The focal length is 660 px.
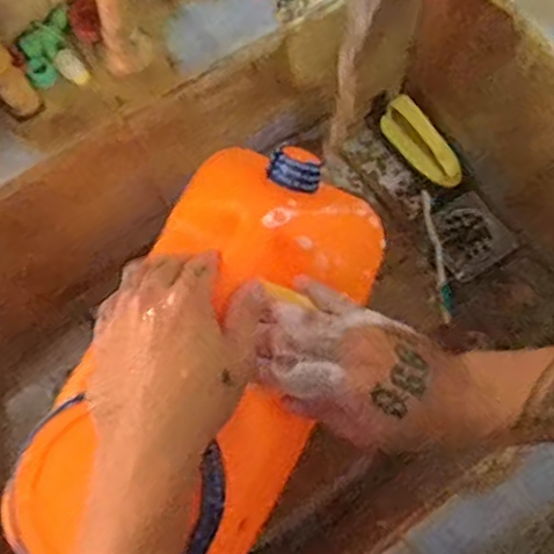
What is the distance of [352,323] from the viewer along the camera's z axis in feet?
1.49

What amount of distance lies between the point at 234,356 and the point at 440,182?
0.57m

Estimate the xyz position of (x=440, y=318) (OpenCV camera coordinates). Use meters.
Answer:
(0.206, 0.051, 0.837)

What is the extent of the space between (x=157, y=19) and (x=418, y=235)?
42.8 centimetres

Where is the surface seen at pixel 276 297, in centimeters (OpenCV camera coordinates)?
(0.0, 1.4, 46.7)

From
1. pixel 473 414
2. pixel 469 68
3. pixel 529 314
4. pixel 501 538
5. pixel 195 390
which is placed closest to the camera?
pixel 195 390

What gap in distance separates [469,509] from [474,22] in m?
0.50

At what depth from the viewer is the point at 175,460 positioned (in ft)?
1.15

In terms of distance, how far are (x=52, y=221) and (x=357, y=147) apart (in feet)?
1.38

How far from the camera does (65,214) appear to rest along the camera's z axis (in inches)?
28.17

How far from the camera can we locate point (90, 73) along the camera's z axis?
625 mm

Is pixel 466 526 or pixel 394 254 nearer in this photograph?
pixel 466 526

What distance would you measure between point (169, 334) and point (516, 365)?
0.24m

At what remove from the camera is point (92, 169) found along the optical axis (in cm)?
67.0

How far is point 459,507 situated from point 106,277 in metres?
0.52

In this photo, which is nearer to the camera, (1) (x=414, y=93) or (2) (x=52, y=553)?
(2) (x=52, y=553)

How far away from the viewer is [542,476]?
0.52 m

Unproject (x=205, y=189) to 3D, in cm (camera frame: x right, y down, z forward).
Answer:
(-5.1, -6.2, 46.7)

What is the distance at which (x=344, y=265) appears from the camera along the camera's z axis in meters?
0.47

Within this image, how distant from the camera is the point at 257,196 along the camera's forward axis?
1.509 ft

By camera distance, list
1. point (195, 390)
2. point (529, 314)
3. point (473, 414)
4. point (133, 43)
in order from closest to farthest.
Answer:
point (195, 390) < point (473, 414) < point (133, 43) < point (529, 314)

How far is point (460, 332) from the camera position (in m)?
0.83

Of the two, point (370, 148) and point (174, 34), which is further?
point (370, 148)
